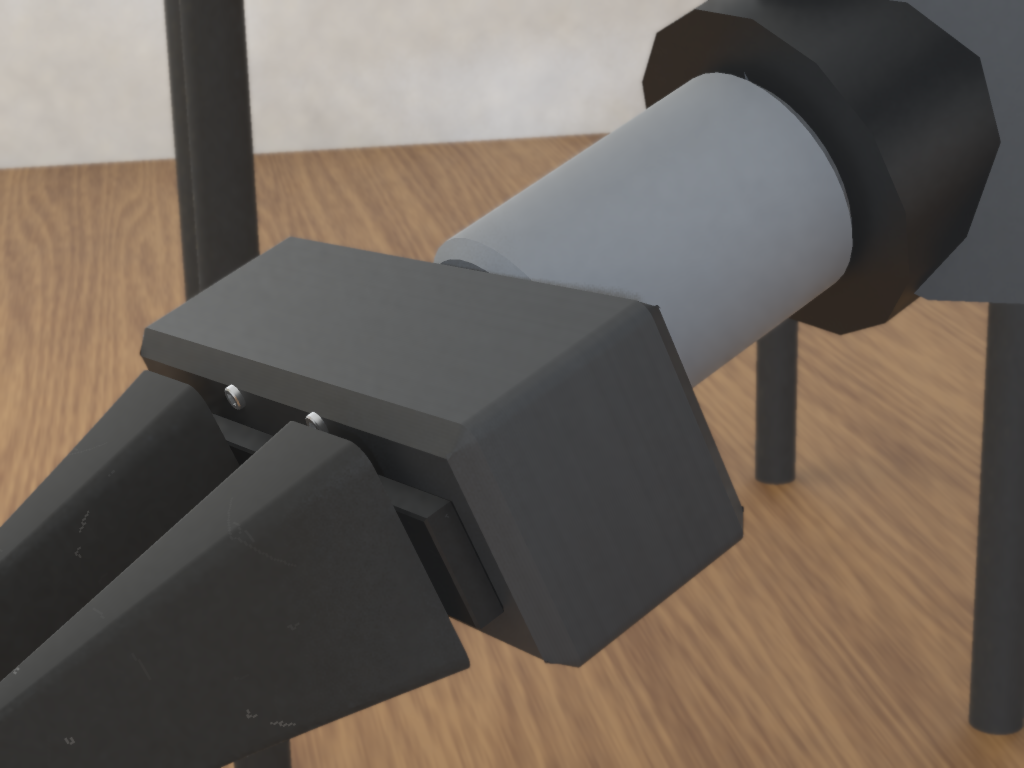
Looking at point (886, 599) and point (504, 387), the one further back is point (886, 599).
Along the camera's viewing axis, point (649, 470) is 0.346 m out.
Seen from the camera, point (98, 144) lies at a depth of 2.545 m.
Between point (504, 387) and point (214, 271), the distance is 0.606 m.
